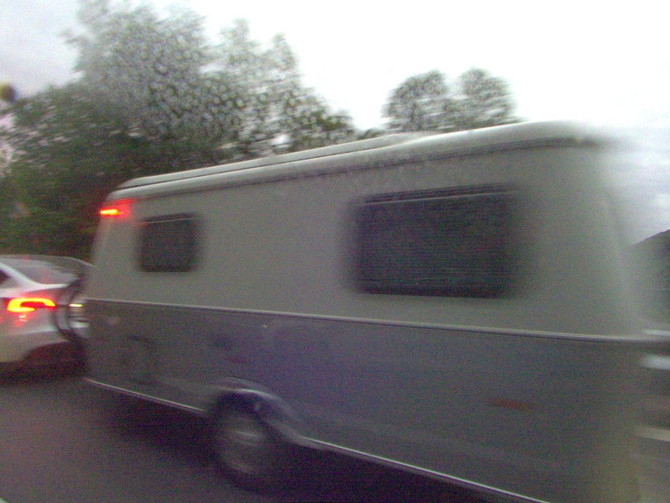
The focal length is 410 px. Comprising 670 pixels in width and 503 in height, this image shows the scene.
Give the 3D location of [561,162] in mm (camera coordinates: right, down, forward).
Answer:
(988, -371, 1843)

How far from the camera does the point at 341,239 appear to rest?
7.75 feet

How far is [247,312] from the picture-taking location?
2.59 m

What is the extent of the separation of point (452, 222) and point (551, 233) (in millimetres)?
433

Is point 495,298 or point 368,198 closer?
point 495,298

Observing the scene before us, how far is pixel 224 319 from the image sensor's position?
2.74 m

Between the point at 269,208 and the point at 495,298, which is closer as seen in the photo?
the point at 495,298

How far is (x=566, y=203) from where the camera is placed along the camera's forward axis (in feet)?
6.17

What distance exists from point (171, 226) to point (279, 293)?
1168mm

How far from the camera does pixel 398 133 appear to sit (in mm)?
2405

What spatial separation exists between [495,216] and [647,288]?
653mm

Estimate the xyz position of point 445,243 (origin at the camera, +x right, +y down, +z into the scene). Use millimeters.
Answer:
(549, -38, 2068)

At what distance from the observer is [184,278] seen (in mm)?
2966

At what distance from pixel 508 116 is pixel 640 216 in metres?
0.77

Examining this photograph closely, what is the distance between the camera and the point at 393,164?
2.23m

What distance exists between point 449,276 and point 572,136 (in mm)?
784

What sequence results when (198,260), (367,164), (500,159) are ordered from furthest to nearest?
(198,260) → (367,164) → (500,159)

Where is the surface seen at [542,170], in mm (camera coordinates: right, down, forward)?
(936, -351, 1903)

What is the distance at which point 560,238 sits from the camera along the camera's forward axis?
188 cm

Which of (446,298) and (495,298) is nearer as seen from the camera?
(495,298)

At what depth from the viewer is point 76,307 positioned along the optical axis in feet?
15.1

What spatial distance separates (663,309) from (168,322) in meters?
2.88

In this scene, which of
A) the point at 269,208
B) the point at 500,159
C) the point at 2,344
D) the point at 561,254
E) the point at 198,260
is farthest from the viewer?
the point at 2,344
